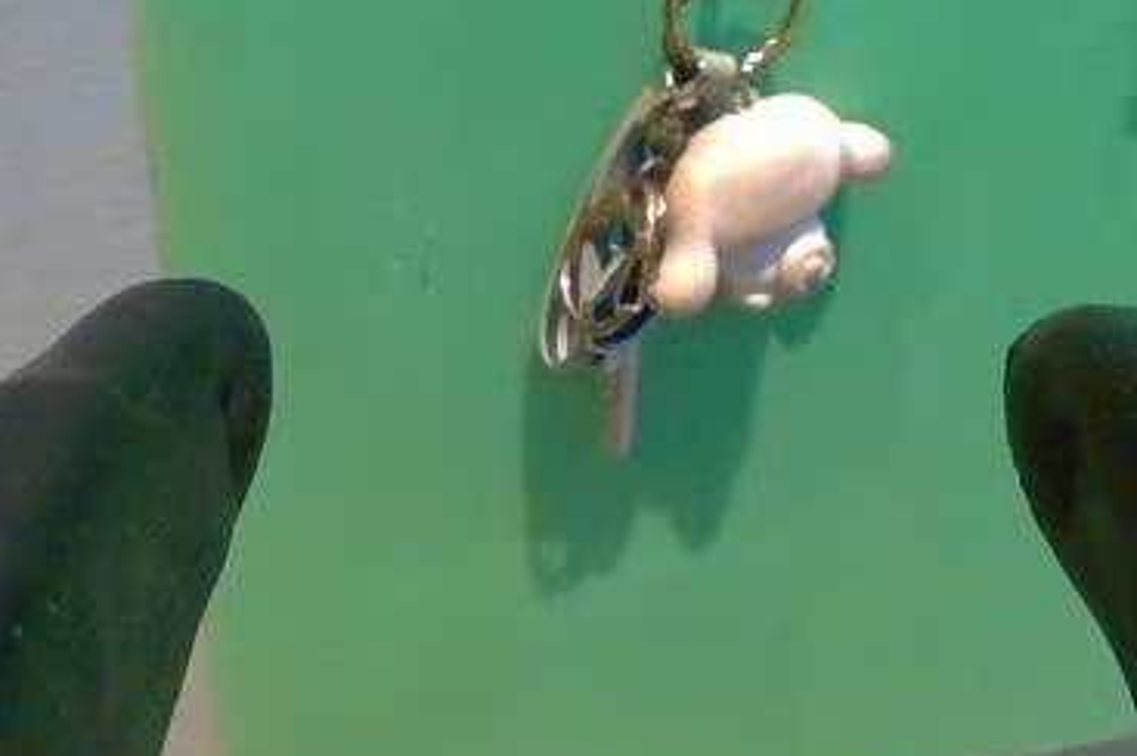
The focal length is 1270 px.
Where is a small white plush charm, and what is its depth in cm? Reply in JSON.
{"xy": [760, 168], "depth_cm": 20.4}
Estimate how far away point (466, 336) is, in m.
0.23
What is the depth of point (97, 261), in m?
0.21
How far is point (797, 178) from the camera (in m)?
0.20
